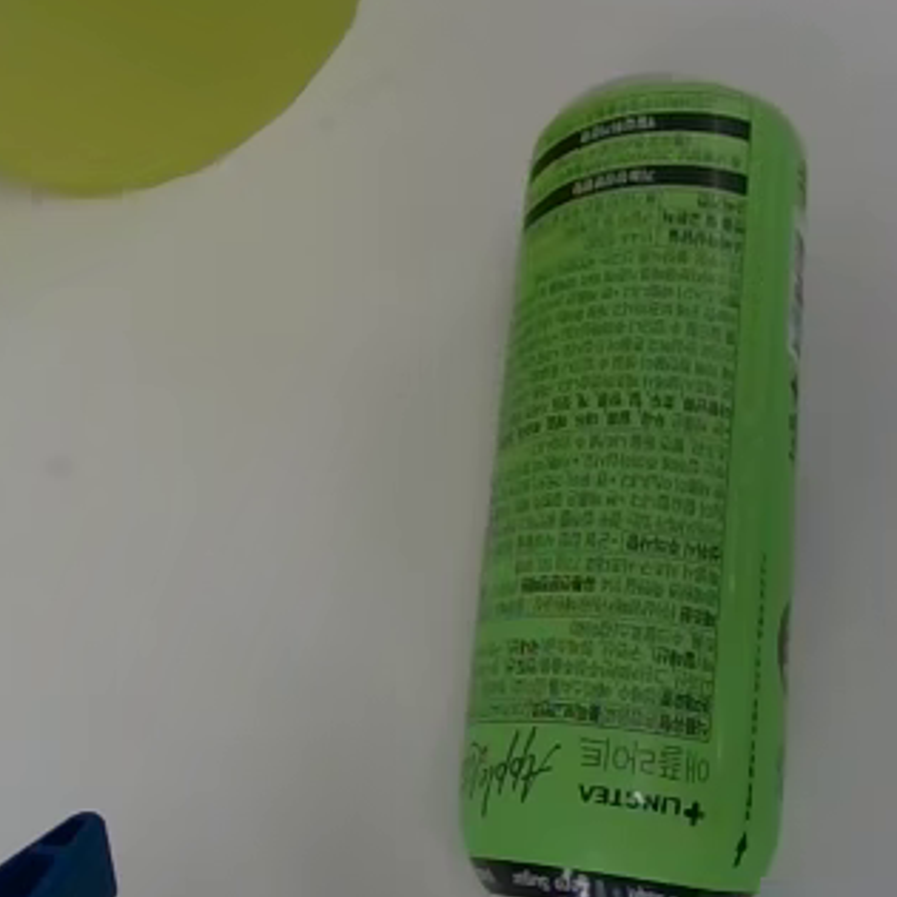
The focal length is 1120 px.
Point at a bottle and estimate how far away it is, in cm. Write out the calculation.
Position in the image: (625, 724)
Edges: (483, 598), (787, 621)
Apparent size = sqrt((787 - 483)^2 + (621 - 598)^2) = 305 px
True size: about 5.8 cm
Depth = focal length * true size / apparent size = 1120 * 5.8 / 305 = 21.3 cm
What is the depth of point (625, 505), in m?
0.21
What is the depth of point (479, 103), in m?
0.32
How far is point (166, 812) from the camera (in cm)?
27.4
